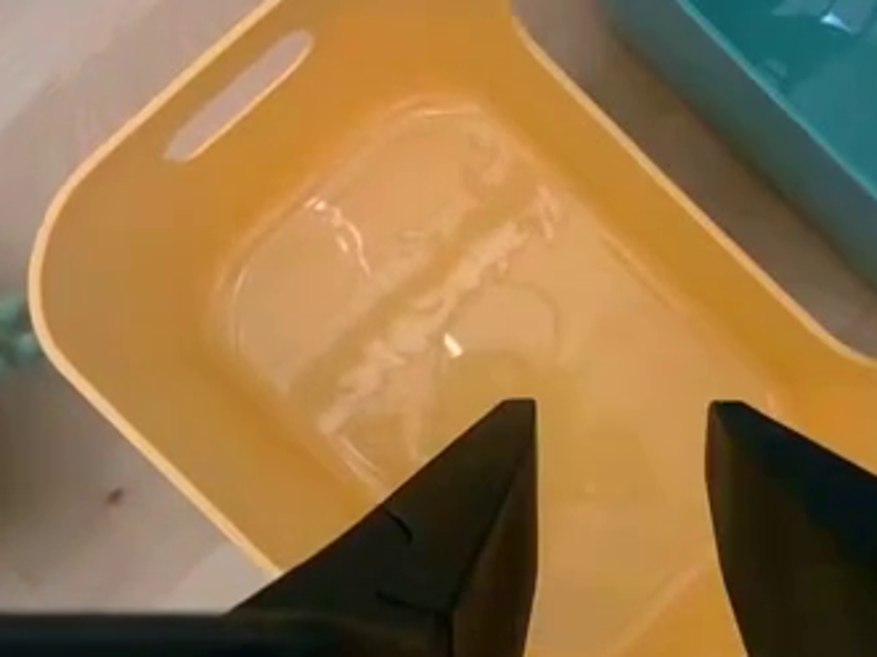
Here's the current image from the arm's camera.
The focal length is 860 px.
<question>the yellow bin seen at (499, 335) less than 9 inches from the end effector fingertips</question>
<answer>yep</answer>
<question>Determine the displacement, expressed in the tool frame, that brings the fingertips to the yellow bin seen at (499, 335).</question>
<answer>1.2 inches left, 2.0 inches down and 6.1 inches forward</answer>
